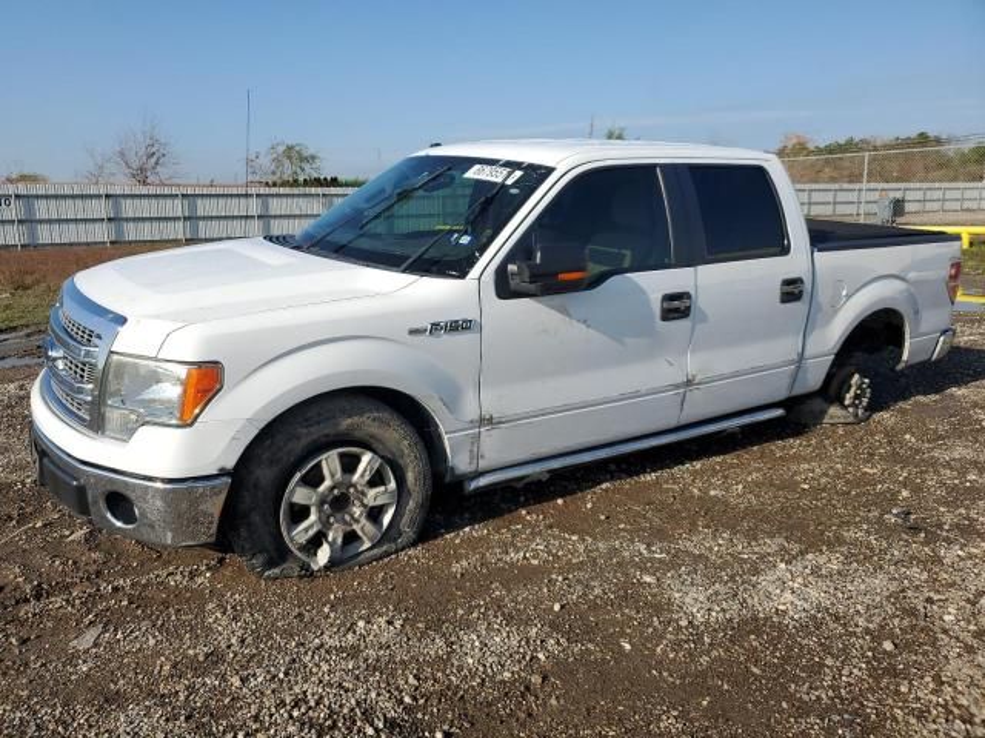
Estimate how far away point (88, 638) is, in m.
3.188
